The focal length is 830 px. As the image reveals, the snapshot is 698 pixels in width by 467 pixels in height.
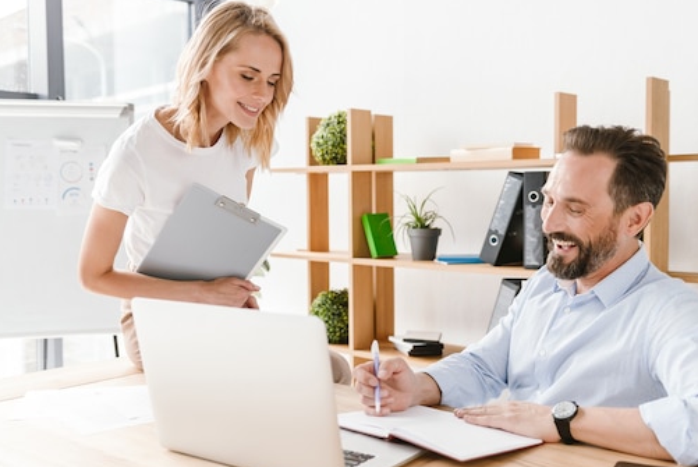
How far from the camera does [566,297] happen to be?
165 cm

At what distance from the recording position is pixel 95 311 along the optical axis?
123 inches

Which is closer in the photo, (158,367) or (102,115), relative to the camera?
(158,367)

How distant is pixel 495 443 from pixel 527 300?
554 millimetres

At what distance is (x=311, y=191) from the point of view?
3.44m

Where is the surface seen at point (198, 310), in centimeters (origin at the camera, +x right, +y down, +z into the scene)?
(-22, 11, 118)

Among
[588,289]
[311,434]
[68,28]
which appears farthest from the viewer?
[68,28]

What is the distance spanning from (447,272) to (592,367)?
1769 millimetres

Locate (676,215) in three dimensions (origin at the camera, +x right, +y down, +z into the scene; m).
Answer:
(1.06, -0.06, 2.72)

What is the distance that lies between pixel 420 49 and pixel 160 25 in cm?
151

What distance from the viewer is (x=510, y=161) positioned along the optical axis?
269 centimetres

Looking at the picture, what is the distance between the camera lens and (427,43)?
3.28m

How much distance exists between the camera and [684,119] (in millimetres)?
2686

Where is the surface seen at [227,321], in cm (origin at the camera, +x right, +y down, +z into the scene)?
(-17, 12, 114)

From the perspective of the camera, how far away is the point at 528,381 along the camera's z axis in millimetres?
1669

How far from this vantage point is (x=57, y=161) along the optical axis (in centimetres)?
311

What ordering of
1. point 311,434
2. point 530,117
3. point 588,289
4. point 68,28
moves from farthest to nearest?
1. point 68,28
2. point 530,117
3. point 588,289
4. point 311,434

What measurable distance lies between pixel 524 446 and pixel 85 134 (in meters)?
2.39

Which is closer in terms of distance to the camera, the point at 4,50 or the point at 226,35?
the point at 226,35

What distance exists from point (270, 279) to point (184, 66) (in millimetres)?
2087

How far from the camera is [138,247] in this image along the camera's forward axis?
1999mm

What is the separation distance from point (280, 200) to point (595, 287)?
2470mm

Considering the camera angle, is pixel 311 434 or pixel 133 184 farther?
pixel 133 184
